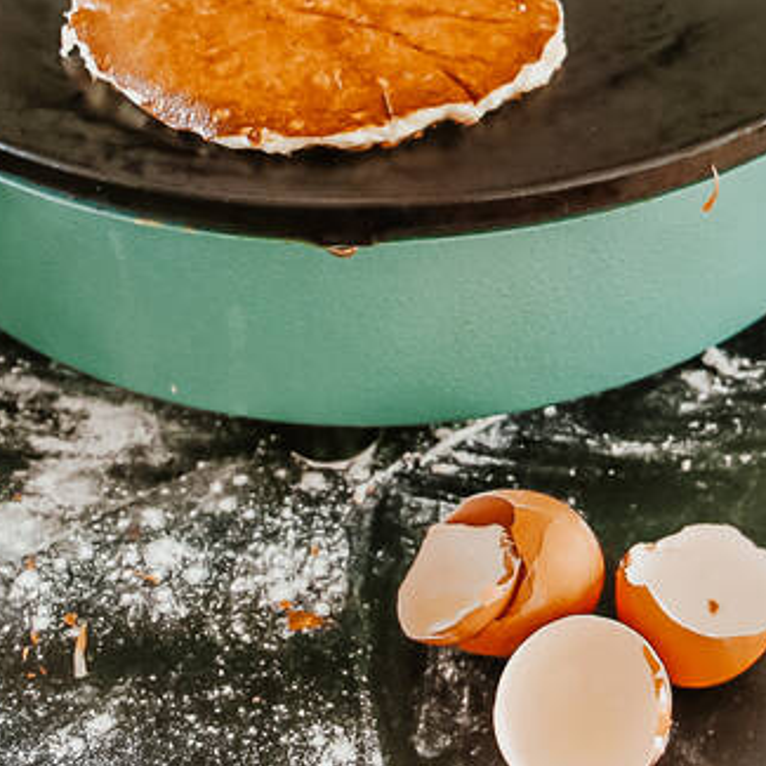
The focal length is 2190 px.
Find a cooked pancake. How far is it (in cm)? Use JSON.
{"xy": [312, 22], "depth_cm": 66.8}
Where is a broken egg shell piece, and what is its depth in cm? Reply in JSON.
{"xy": [583, 710], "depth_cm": 57.1}
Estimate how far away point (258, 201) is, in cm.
59.3
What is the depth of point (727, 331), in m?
0.686
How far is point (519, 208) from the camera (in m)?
0.603
